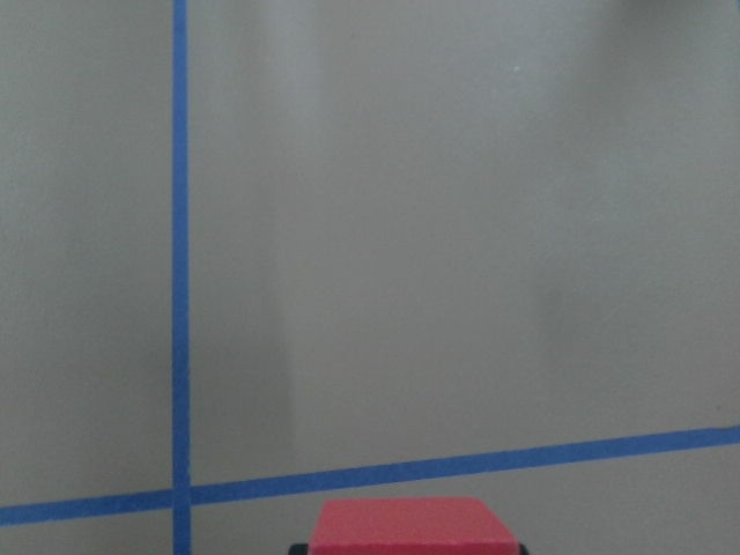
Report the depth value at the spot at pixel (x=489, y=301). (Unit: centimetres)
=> Maybe 32.4 cm.
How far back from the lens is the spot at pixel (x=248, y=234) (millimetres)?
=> It's roughly 338 mm from the lens.
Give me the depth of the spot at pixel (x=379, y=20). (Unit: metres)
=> About 0.378 m.
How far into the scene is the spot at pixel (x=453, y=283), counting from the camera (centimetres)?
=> Approximately 32.7 cm.
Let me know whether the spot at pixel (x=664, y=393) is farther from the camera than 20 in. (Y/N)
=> N
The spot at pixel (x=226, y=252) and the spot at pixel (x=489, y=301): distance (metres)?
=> They're about 0.165 m apart.
